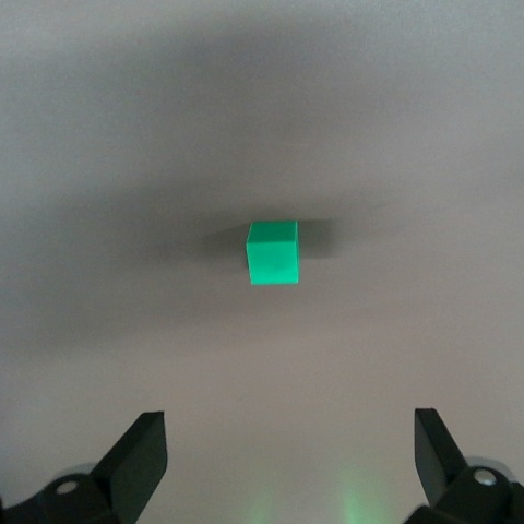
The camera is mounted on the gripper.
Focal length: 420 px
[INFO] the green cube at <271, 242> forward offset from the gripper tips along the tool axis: 14.3 centimetres
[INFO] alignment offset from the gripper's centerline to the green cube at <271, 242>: Left 2.2 centimetres and up 5.8 centimetres
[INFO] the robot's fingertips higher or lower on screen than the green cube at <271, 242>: Lower
